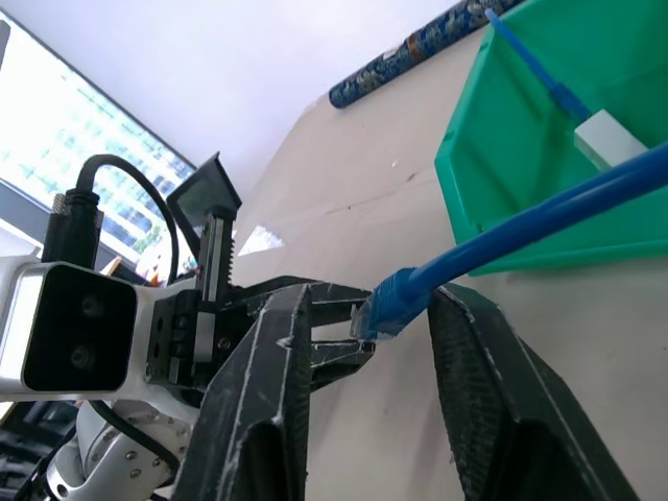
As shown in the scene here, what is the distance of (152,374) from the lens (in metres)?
0.175

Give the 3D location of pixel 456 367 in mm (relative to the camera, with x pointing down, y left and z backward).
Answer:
(22, -24, -75)

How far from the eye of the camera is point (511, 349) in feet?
0.218

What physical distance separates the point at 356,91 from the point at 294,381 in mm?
638

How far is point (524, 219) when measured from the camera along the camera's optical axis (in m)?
0.063

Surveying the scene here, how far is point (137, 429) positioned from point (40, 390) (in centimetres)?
12.2

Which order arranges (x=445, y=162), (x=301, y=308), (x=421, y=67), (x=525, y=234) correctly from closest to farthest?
1. (x=525, y=234)
2. (x=301, y=308)
3. (x=445, y=162)
4. (x=421, y=67)

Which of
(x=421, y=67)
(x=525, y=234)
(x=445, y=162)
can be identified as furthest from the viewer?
(x=421, y=67)

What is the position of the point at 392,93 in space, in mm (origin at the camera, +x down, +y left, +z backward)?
(-208, -87, -544)

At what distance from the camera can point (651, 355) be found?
0.155 m

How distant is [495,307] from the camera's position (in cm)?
7.8

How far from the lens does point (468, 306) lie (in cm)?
7.7

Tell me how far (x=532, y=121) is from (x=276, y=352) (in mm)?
239

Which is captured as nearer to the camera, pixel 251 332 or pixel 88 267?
pixel 251 332

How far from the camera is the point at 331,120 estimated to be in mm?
676

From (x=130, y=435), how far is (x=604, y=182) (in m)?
0.249

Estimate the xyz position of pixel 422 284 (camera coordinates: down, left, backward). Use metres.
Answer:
(0.006, -0.017, -0.075)

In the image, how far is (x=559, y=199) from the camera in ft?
0.202

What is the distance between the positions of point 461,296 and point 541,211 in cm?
2.5

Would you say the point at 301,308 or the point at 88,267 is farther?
the point at 88,267

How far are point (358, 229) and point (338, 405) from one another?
0.170m

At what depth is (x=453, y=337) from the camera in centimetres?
7.8

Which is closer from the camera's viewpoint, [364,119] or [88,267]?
[88,267]
